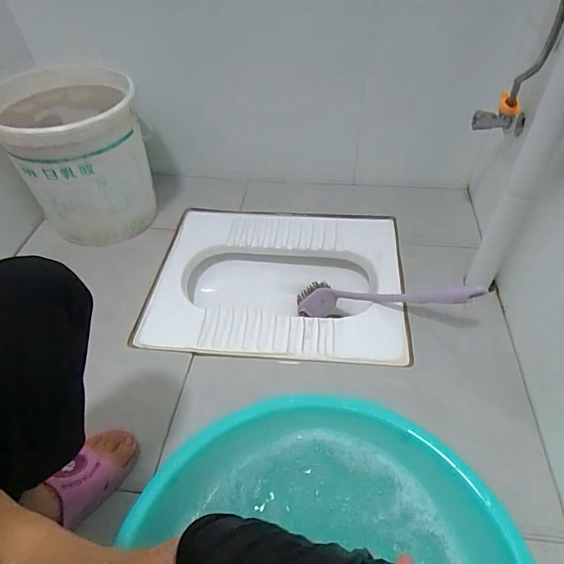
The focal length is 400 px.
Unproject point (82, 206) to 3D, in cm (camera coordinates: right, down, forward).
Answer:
(-44.1, -16.7, 91.0)

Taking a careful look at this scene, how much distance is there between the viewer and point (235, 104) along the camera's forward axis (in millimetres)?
1075

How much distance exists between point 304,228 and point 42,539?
2.863 ft

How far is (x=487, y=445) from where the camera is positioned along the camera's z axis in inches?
26.01

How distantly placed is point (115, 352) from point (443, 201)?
935 mm

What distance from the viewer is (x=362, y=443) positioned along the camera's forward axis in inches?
20.88

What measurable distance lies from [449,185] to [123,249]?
0.878m

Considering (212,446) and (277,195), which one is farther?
(277,195)

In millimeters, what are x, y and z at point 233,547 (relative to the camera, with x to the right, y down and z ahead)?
(-33, 182, 274)

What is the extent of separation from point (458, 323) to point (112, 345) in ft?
2.251

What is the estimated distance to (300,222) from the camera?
106.5cm

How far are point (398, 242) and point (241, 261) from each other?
0.408m

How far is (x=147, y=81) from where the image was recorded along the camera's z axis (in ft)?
3.679

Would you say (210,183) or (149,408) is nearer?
(149,408)

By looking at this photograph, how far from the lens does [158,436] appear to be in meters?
0.678

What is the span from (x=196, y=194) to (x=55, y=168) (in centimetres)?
45.8

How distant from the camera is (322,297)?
96.1 centimetres

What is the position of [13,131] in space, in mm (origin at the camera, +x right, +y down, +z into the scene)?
(-507, -285, 788)

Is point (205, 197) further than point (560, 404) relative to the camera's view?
Yes

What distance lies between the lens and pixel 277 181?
122.2cm

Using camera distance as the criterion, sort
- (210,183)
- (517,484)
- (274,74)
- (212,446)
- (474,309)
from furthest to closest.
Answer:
(210,183) > (274,74) > (474,309) > (517,484) > (212,446)

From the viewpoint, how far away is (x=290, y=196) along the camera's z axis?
4.091 ft

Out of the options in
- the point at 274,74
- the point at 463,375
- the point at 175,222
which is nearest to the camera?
the point at 463,375
